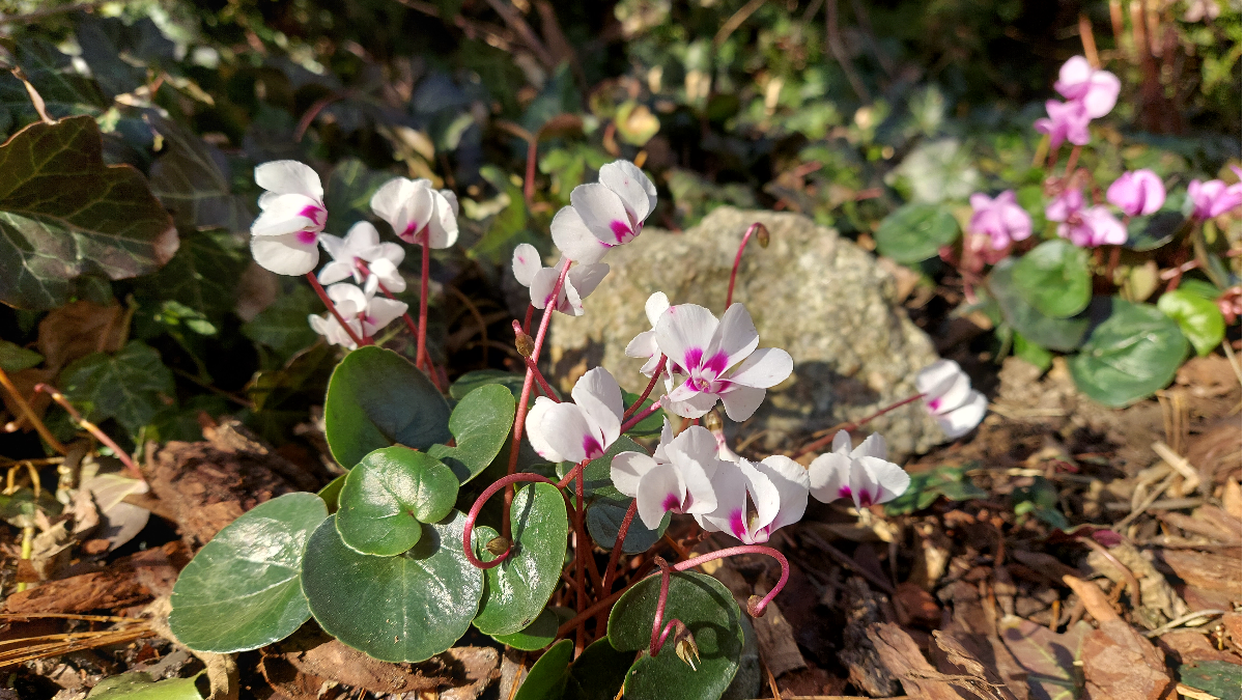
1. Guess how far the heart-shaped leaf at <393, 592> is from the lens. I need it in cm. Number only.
15.6
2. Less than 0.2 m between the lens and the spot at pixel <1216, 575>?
No.
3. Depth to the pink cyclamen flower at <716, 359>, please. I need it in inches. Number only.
5.9
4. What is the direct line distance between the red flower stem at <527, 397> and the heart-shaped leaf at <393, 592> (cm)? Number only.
4.3
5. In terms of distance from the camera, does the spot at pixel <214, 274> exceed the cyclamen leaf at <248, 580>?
Yes.
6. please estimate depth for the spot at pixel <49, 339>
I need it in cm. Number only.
22.7
